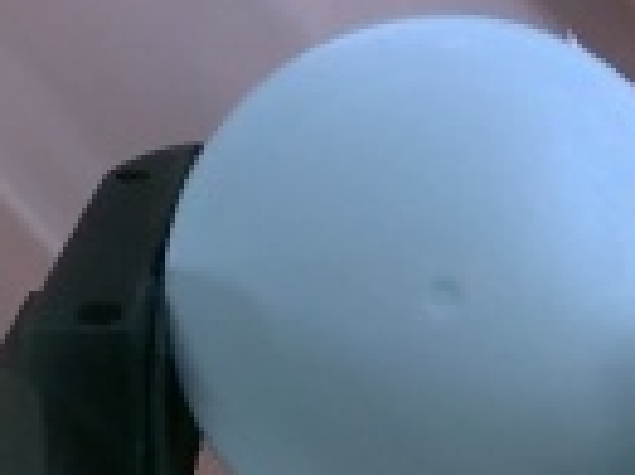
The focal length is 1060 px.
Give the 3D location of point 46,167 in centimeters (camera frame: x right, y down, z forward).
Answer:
(-6.6, -1.7, 25.6)

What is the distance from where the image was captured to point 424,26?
84mm

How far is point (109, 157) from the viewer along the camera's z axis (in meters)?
0.255

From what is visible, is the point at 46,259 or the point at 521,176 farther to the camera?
the point at 46,259

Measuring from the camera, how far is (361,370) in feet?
0.265

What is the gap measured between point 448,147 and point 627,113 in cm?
1.5

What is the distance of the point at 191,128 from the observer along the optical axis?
0.832 ft

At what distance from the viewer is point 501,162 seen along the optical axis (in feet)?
0.265

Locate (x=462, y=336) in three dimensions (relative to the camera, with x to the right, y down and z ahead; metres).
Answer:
(0.011, 0.007, 0.080)

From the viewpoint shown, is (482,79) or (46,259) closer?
(482,79)

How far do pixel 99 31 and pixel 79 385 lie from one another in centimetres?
19.0

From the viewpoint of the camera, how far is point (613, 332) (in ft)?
0.262

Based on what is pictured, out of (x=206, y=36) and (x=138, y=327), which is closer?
(x=138, y=327)

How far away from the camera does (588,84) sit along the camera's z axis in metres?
0.082

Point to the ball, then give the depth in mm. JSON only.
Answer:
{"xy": [443, 288], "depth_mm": 80}

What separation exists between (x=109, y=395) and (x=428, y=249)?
0.085 feet

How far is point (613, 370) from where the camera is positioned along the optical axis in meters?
0.080

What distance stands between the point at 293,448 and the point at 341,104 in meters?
0.027
